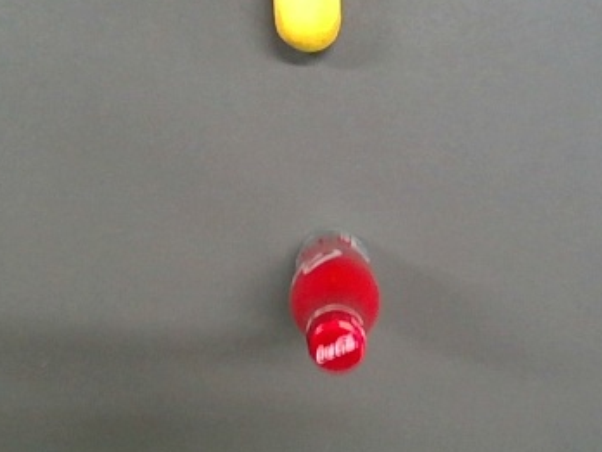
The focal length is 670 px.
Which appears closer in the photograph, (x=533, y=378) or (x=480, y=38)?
(x=480, y=38)

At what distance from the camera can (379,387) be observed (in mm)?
502

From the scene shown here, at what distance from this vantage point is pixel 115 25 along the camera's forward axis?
1.520ft

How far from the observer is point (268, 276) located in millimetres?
490

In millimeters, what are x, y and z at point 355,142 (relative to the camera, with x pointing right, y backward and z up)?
(39, -475, 58)

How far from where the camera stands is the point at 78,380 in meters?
0.502

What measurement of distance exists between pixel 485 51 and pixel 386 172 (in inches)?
4.21

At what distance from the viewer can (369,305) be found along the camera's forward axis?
359 millimetres

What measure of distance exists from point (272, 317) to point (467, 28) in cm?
24.7

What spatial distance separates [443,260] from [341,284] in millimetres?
159

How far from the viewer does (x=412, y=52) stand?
18.33 inches

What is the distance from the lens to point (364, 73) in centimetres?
46.8

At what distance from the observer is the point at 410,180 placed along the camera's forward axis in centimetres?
47.9

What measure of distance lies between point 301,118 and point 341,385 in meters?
0.201

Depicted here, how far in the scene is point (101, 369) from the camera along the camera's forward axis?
1.642 feet

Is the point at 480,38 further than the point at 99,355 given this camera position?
No

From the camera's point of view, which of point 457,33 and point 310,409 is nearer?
point 457,33

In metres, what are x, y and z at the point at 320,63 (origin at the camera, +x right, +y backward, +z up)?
(0.014, -0.467, 0.112)

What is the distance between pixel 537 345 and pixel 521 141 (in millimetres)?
153

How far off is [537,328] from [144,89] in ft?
1.097

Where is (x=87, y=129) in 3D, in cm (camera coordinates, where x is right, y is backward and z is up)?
(-15.1, -47.4, 6.8)
